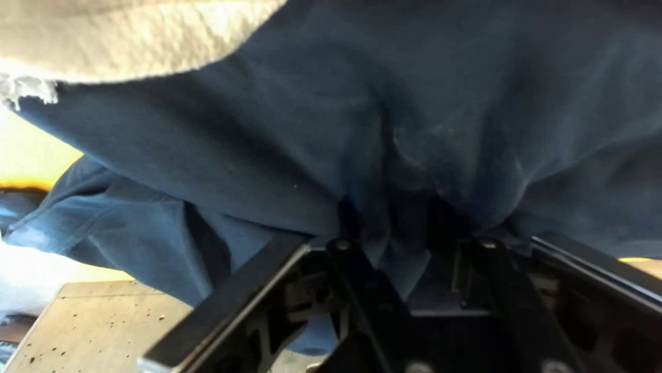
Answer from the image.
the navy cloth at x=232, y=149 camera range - 14 cm
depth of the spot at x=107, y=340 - 22 cm
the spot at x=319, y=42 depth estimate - 12 cm
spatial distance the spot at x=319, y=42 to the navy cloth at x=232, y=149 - 5 cm
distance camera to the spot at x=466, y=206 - 15 cm
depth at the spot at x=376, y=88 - 13 cm
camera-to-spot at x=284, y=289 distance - 11 cm
